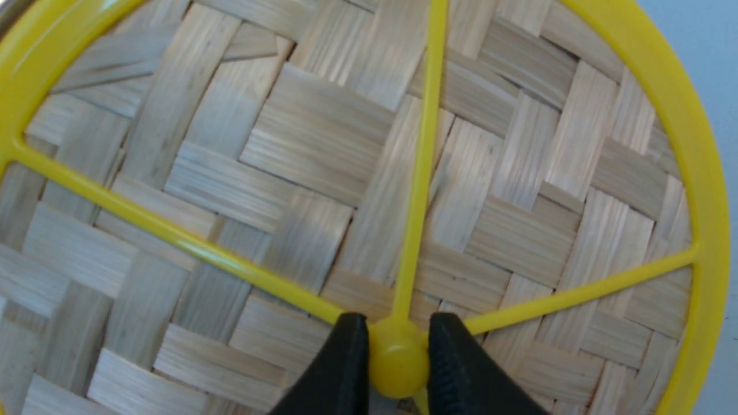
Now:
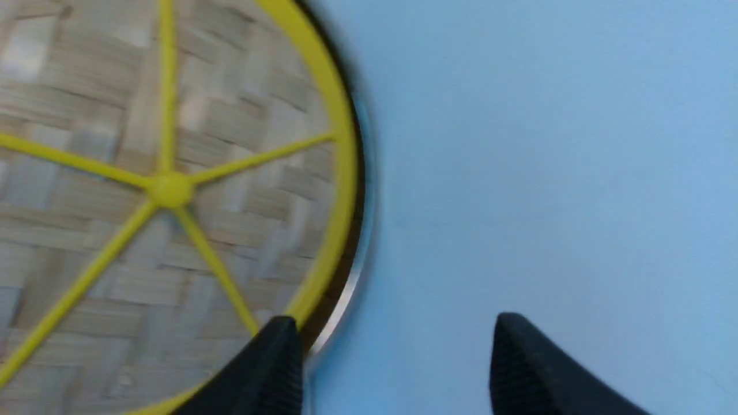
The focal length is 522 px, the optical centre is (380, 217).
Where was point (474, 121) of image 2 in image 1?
hidden
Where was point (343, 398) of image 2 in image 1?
out of view
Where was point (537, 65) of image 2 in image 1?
out of view
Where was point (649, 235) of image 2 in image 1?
out of view
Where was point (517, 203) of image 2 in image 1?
out of view
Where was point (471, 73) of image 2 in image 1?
hidden
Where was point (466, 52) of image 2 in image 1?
hidden
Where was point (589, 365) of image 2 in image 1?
on the gripper
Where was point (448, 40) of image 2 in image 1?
hidden
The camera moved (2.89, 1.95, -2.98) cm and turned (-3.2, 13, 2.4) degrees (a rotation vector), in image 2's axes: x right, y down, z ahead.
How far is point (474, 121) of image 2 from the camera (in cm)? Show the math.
In image 1: hidden, so can't triangulate
Depth by eye ≈ 27.3 cm
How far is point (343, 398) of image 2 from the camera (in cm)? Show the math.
In image 1: out of view, so can't triangulate
Depth by eye ≈ 29.8 cm
